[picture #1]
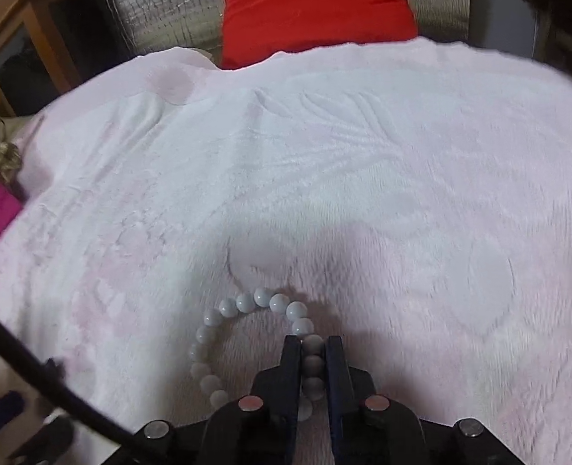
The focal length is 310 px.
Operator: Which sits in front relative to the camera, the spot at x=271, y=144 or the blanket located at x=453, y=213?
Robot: the blanket located at x=453, y=213
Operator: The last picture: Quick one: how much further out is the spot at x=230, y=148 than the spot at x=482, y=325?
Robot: 14 cm
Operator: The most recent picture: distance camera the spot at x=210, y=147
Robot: 27 cm
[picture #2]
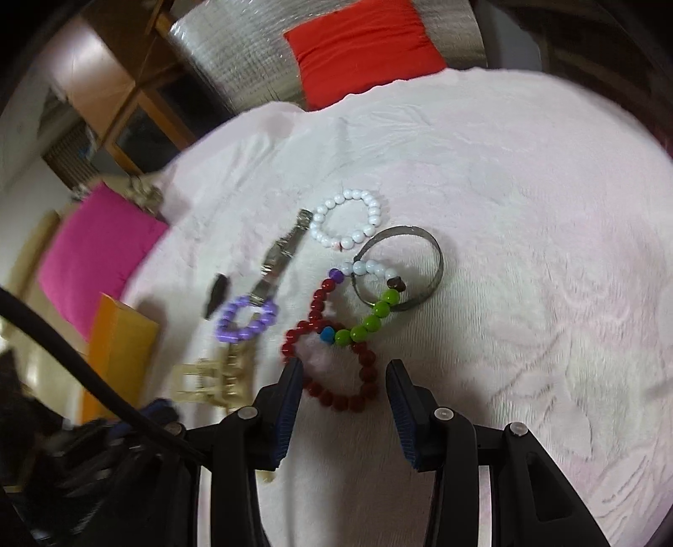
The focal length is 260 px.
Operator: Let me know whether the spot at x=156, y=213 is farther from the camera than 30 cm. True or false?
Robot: true
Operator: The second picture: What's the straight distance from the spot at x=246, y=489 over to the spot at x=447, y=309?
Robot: 13 cm
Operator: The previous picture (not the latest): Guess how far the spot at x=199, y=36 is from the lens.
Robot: 74 cm
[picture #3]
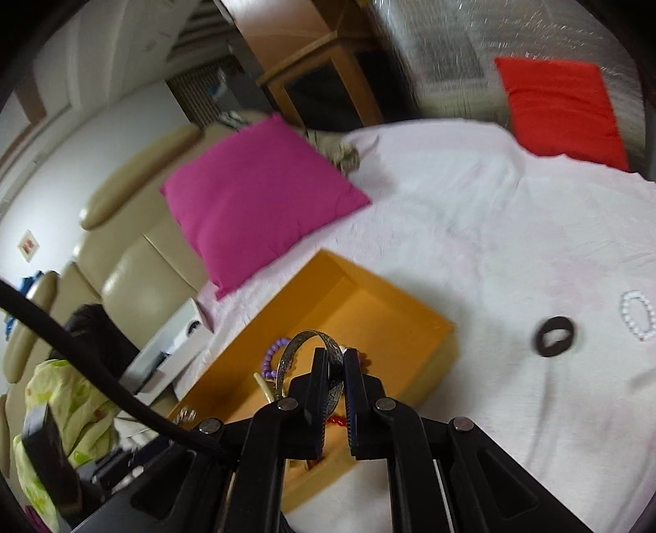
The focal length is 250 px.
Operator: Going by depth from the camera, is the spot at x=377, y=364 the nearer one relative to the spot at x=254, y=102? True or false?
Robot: true
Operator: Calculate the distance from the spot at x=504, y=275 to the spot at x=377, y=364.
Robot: 18 cm
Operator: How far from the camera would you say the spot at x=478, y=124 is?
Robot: 45 cm
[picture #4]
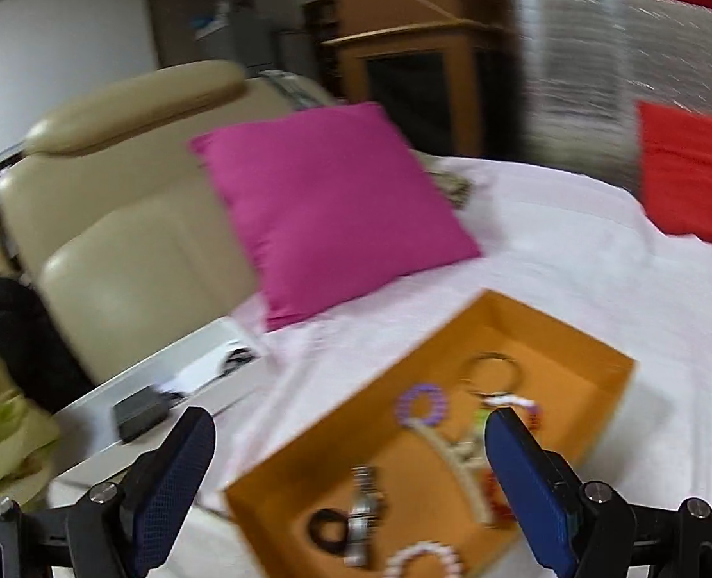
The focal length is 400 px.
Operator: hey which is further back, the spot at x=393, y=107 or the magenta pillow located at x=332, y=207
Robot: the spot at x=393, y=107
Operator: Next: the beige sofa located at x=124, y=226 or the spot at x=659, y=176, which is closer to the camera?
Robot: the beige sofa located at x=124, y=226
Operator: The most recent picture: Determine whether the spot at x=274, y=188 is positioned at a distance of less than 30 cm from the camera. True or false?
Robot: false
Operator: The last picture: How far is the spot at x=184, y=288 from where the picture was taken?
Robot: 57 cm
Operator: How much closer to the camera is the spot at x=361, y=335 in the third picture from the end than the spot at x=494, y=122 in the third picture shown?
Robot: 49 cm
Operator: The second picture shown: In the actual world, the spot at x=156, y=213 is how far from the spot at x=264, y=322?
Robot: 65 cm
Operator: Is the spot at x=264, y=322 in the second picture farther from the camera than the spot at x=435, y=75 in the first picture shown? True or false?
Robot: false
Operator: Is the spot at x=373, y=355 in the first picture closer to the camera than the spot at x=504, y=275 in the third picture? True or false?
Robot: true
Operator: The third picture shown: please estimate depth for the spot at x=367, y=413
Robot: 8 cm
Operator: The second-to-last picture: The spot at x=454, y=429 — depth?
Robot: 6 cm
